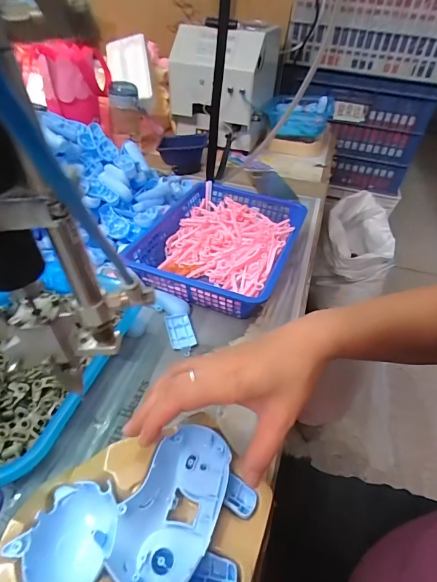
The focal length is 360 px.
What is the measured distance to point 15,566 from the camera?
24.5 centimetres

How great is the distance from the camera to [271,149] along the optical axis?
3.344 ft

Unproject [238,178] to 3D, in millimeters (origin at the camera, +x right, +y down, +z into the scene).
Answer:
(48, -272, 875)

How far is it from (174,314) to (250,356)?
226 mm

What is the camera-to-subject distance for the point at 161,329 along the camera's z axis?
480mm

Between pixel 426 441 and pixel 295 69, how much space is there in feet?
4.47

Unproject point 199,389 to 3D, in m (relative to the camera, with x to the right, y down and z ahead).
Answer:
(-0.014, 0.072, 0.267)

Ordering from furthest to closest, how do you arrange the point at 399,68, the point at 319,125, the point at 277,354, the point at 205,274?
the point at 399,68 → the point at 319,125 → the point at 205,274 → the point at 277,354

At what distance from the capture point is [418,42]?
1206mm

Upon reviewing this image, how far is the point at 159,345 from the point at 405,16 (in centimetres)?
140.0

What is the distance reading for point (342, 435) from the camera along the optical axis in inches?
43.52

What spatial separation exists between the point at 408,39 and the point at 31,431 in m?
1.53

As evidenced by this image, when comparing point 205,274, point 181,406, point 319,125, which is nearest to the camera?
point 181,406

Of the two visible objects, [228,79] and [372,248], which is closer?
[228,79]

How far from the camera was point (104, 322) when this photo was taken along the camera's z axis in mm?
179

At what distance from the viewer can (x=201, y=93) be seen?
943 millimetres

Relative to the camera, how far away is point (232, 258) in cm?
56.5

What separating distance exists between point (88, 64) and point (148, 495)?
900mm

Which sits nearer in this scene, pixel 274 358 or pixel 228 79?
pixel 274 358

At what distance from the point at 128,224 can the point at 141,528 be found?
17.00 inches

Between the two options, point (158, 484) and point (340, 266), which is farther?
point (340, 266)

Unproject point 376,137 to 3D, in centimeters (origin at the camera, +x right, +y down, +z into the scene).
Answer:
(60.9, -59.2, 140.2)

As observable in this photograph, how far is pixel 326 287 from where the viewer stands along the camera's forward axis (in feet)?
4.42
